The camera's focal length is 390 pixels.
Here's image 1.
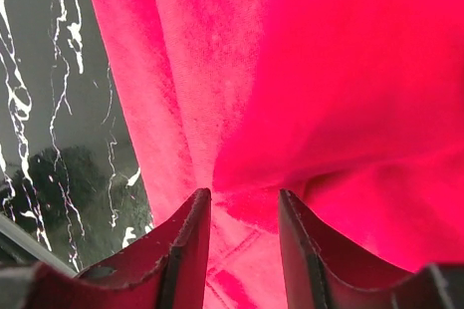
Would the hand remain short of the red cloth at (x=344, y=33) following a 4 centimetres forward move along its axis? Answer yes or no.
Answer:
No.
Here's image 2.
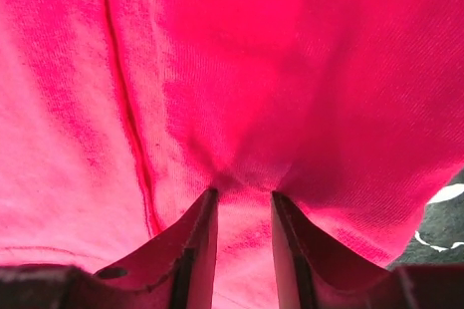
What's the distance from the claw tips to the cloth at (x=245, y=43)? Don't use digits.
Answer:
Seven centimetres.
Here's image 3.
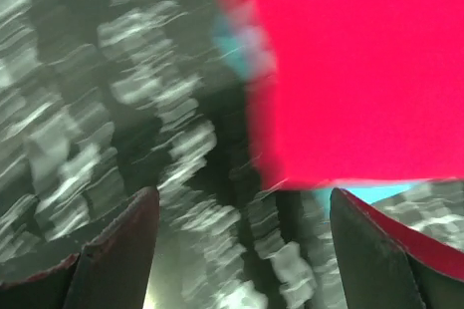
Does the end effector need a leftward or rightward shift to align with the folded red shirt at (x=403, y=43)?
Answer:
Right.
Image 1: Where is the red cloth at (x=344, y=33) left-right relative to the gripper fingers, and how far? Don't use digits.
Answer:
Three centimetres to the right.
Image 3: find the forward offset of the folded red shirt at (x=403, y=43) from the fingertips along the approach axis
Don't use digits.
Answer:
Eighteen centimetres.
